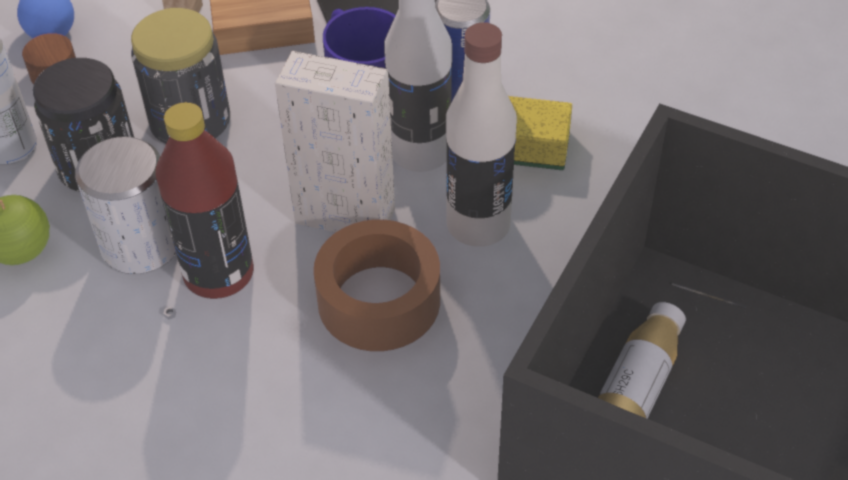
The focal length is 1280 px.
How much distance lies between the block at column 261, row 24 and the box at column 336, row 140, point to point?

roughly 0.29 meters

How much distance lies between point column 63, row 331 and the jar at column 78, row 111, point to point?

roughly 0.20 meters

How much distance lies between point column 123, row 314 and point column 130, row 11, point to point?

roughly 0.41 meters

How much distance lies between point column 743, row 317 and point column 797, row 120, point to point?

roughly 0.26 meters

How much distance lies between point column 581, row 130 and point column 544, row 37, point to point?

roughly 0.14 meters

